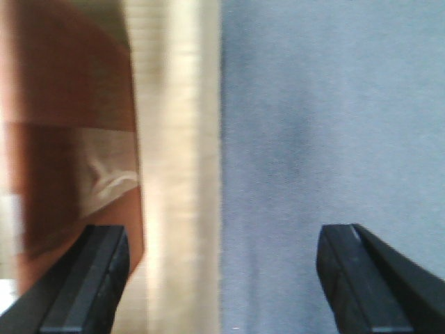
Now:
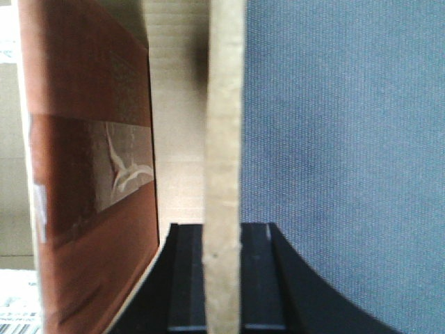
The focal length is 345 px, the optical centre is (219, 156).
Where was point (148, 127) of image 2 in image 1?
[132, 132]
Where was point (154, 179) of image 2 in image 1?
[138, 185]
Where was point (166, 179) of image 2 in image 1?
[152, 184]
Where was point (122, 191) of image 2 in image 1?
[103, 197]
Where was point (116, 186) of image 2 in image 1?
[96, 193]
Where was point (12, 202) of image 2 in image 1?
out of view
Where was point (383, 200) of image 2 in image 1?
[368, 203]
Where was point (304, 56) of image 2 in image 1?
[288, 60]
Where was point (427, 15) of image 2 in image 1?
[409, 19]
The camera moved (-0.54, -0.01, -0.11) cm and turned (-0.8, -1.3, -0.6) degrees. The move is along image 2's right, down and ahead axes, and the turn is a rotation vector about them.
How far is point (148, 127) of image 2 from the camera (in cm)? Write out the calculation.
In image 1: (132, 132)
Lens distortion: small
Corrected for the turn = (132, 132) rotated by (0.8, 1.3, 0.6) degrees = (140, 126)
Disparity in x = 140 - 148 = -8 px, too small to triangulate
Depth ~ 24.6 cm
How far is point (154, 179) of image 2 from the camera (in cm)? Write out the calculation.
In image 1: (138, 185)
Lens distortion: small
Corrected for the turn = (138, 185) rotated by (0.8, 1.3, 0.6) degrees = (146, 179)
Disparity in x = 146 - 154 = -8 px, too small to triangulate
Depth ~ 25.5 cm
